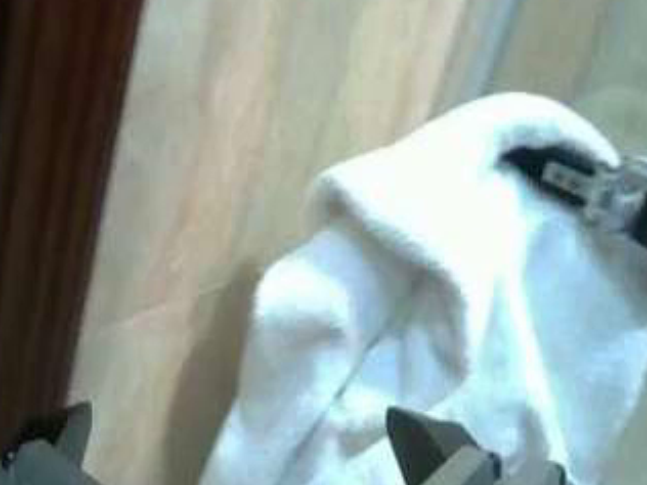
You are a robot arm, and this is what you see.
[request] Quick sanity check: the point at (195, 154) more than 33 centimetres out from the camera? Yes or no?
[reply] yes
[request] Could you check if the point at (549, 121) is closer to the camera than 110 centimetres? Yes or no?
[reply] yes
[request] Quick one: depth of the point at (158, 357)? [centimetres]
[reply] 48.3 centimetres
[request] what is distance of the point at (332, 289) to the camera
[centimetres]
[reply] 44.4 centimetres
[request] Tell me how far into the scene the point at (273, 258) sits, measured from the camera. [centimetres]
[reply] 57.9 centimetres
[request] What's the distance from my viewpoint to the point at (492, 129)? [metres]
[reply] 0.453 metres
